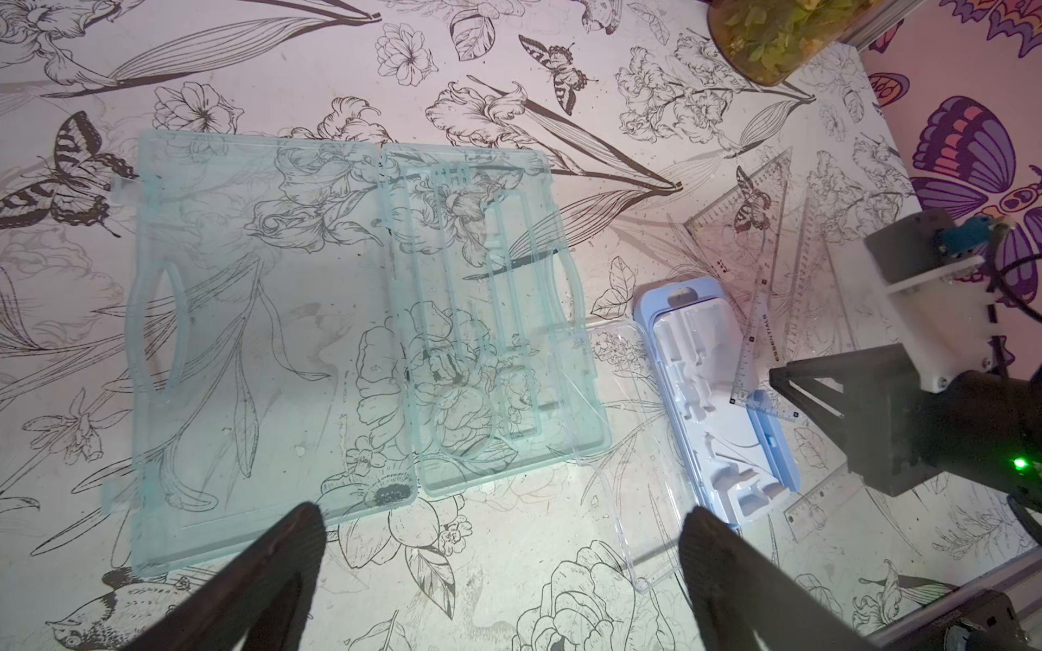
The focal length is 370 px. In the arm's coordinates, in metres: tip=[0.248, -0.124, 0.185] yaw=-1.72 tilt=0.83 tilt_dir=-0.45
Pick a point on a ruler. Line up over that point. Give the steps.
Ruler: pixel (808, 514)
Going straight down, the gripper lands at: (426, 476)
Error right in the picture ≈ 0.351 m
Error up in the picture ≈ -0.038 m
Picture right, in the arm's axes = (cos(yaw), sin(yaw)) = (cos(-1.72), sin(-1.72)) = (-0.149, -0.989)
Picture up, in the arm's axes = (-sin(yaw), cos(yaw)) = (0.989, -0.149)
Move = error right · picture right + error up · picture up = 0.351 · (-0.149, -0.989) + (-0.038) · (0.989, -0.149) = (-0.090, -0.341) m
Target = tip + move = (0.248, -0.124) + (-0.090, -0.341) = (0.158, -0.465) m
Length of the move = √((-0.090)² + (-0.341)²) = 0.353 m
Lined up already (within 0.02 m)? 0.353 ≥ 0.02, so no
